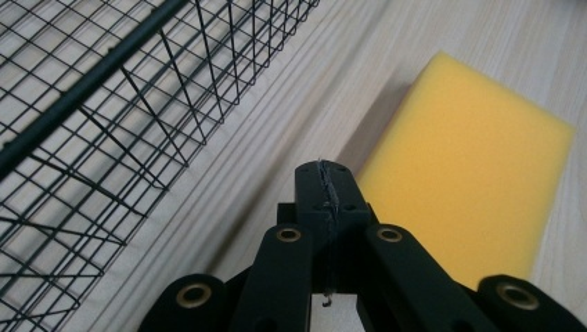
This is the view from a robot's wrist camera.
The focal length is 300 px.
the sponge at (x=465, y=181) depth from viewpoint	11.8 centimeters
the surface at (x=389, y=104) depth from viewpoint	16.2 centimeters
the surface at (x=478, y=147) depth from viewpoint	12.4 centimeters
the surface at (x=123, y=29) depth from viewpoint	15.7 centimeters
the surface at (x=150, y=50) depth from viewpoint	15.5 centimeters
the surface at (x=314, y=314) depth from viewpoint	11.4 centimeters
